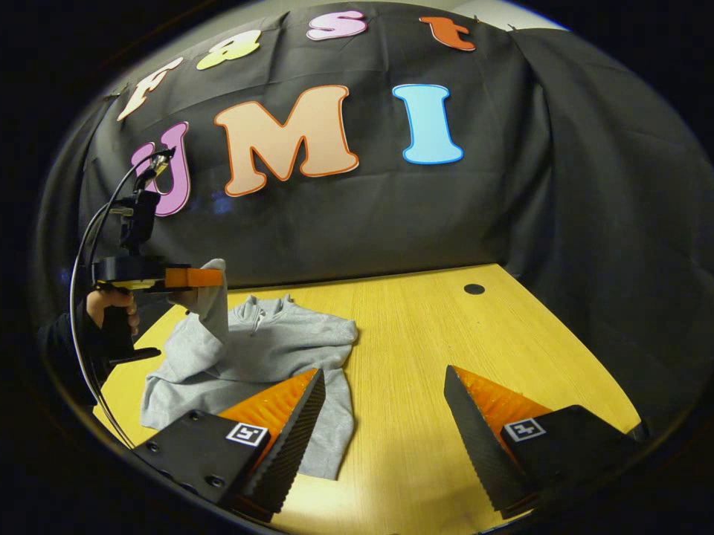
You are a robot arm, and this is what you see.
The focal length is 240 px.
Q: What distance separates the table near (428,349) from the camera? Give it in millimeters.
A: 400 mm
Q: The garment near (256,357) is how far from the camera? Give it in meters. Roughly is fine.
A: 0.41 m
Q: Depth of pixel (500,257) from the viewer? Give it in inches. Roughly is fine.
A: 27 in
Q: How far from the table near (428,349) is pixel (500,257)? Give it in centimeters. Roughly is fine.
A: 50 cm
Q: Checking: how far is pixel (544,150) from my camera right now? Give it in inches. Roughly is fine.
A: 21 in
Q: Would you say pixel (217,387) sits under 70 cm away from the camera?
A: Yes
